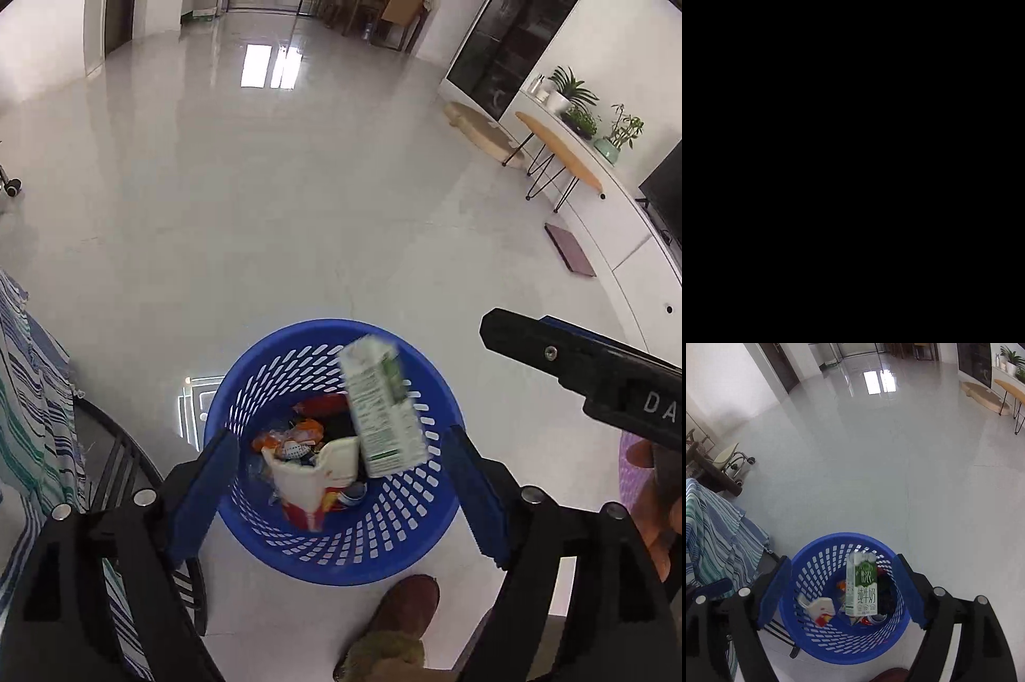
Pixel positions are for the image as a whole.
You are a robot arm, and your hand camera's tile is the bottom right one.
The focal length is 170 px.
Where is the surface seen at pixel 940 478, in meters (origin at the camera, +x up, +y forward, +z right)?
(0.149, 0.644, 0.376)

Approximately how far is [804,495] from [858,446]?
40.1cm

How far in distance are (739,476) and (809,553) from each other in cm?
117.8

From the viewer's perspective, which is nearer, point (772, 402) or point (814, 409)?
point (814, 409)

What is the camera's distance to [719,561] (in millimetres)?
237

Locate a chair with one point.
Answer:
(729, 464)

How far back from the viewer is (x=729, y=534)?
32.4cm

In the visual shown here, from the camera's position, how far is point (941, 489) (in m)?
0.618

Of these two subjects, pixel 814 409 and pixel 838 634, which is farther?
pixel 814 409

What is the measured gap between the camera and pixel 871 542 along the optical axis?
301mm

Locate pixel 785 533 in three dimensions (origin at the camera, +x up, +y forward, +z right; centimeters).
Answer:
(-9.3, 68.7, -31.1)

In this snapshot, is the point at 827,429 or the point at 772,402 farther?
the point at 772,402

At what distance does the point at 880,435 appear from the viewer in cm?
88.0

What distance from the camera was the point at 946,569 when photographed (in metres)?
0.469

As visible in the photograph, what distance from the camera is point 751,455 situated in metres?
1.203

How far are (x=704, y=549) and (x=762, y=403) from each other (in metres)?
2.527

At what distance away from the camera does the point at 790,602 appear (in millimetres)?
288

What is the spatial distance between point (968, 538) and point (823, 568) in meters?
0.510
